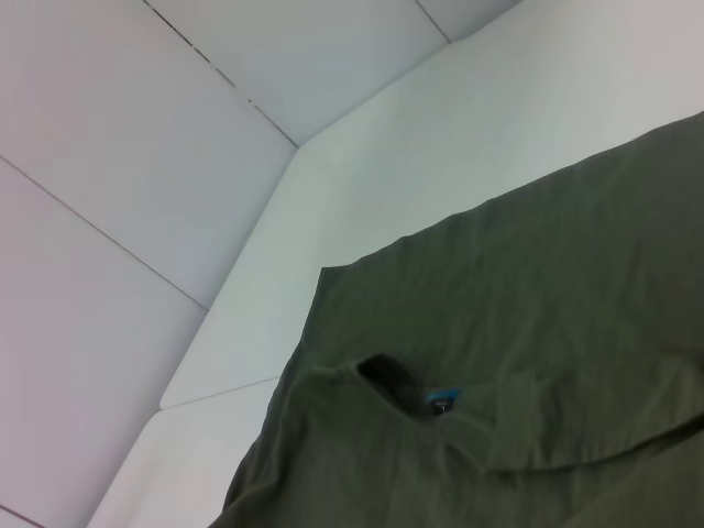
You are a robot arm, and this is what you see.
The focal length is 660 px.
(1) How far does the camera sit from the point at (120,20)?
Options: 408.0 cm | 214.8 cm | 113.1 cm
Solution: 113.1 cm
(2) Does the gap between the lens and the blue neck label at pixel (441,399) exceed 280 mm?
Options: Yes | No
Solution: Yes
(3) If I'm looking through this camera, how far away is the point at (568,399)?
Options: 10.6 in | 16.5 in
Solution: 16.5 in
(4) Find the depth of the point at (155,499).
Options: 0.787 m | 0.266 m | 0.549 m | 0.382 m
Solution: 0.787 m
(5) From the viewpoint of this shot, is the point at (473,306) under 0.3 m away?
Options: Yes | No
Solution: No
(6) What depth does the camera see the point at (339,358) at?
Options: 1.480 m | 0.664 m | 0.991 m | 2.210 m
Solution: 0.664 m
